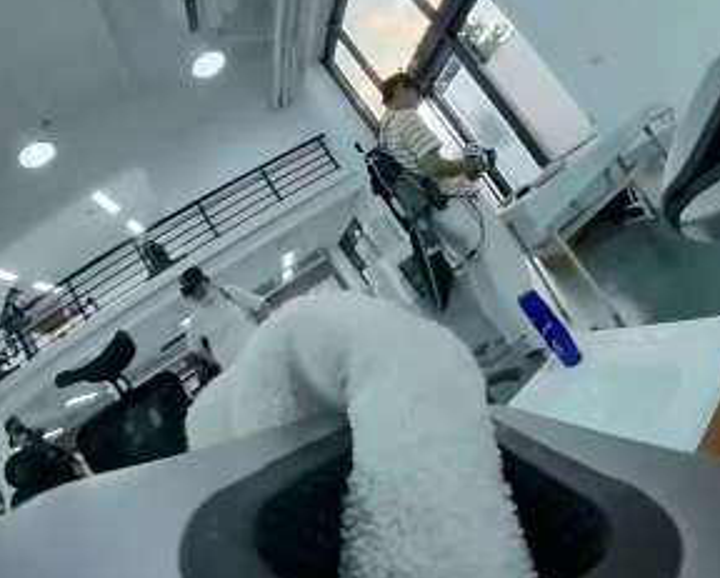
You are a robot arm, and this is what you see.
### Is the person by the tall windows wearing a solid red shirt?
No, it's striped

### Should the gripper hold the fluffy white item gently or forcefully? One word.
Gently

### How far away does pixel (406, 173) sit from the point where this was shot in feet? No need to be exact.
6 ft

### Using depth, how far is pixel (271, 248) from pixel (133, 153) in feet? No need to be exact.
9 ft

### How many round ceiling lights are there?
There are two round ceiling lights.

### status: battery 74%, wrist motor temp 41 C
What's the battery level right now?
74%

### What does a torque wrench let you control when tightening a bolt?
How much torque is applied

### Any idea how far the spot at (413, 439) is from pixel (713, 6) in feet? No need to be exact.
9 ft

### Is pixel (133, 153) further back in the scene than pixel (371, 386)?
yes

